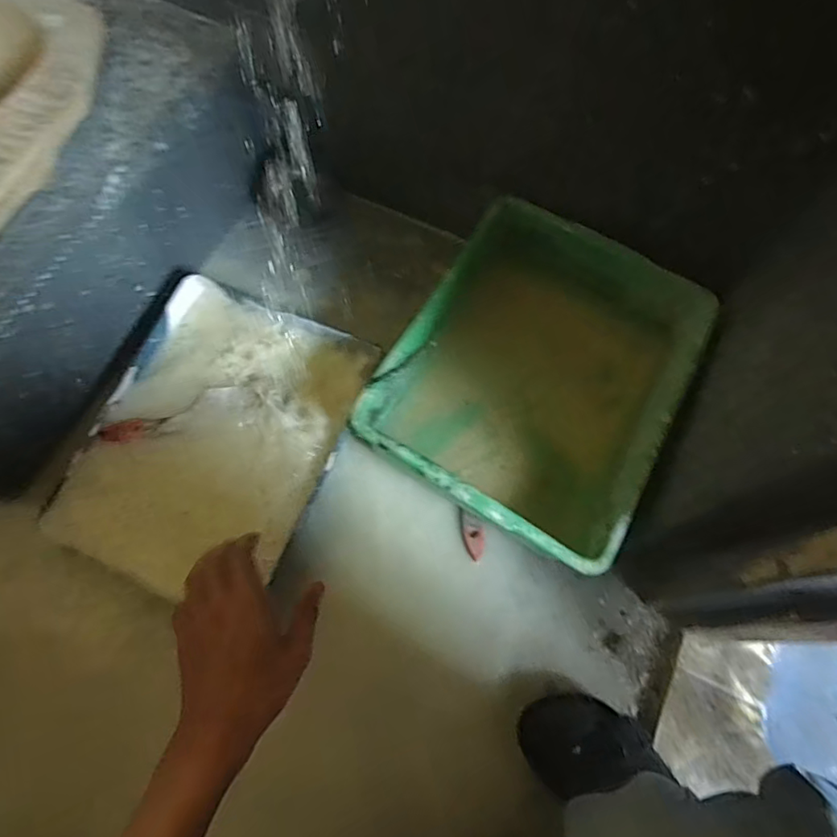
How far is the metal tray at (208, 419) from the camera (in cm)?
66.7
